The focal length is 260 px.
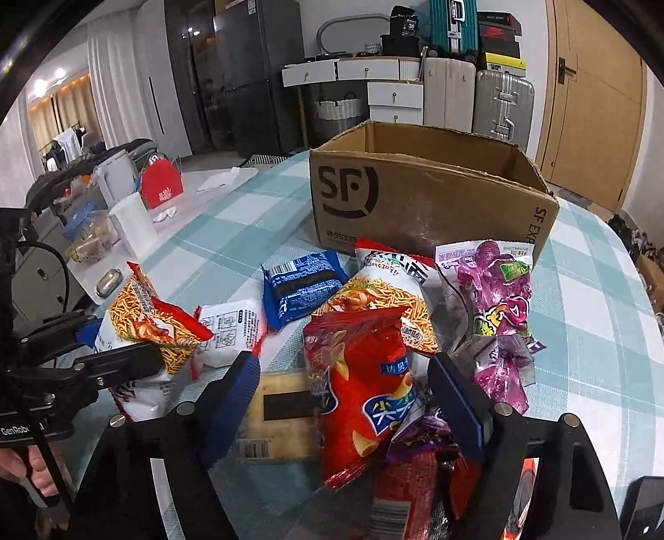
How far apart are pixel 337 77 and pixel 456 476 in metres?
1.890

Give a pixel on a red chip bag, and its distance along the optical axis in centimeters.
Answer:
(361, 390), 10.9 centimeters

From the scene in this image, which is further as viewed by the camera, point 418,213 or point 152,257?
point 152,257

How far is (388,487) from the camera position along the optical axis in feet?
0.298

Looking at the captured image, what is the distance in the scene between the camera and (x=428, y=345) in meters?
0.145

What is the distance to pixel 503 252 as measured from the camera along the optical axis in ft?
0.527

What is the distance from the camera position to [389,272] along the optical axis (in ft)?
0.564

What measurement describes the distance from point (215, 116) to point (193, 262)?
8.044 feet

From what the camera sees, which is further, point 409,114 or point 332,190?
point 409,114

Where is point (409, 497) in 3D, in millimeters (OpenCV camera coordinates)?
(35, 105, 84)

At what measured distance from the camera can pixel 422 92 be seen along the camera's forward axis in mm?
1268

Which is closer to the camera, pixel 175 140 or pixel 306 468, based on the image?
pixel 306 468

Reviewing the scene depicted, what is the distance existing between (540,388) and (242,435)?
8.01 inches

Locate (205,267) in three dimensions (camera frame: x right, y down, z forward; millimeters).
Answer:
(-136, -4, 260)

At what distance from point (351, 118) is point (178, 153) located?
6.953 feet

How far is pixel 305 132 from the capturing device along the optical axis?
6.183ft

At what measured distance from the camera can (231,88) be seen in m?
1.688

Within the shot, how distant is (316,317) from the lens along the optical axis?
0.164 metres
